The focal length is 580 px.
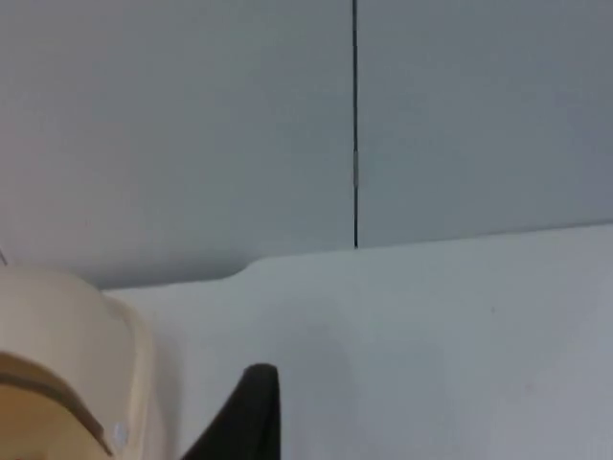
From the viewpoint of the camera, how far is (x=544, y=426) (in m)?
0.520

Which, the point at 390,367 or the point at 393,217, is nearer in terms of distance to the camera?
the point at 390,367

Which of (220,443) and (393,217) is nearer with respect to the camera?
(220,443)

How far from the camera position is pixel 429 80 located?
53.5cm

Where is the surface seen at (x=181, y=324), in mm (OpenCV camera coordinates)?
(-135, 85, 636)

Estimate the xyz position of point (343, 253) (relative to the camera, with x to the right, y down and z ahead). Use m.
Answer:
(0.046, 0.008, 0.701)

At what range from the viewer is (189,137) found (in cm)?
56.2

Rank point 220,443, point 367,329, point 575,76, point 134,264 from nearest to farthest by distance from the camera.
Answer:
1. point 220,443
2. point 575,76
3. point 367,329
4. point 134,264

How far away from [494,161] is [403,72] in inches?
6.17

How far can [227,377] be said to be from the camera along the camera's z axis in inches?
22.88

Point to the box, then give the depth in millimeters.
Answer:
(68, 364), 335 millimeters

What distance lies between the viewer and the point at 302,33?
49.4 centimetres

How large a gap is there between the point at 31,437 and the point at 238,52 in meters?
0.337

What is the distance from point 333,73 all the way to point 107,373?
316 mm

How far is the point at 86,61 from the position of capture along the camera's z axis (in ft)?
1.638

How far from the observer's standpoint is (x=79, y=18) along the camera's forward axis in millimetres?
472

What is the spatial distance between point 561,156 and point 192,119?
38.3 centimetres

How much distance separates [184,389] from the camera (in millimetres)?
573
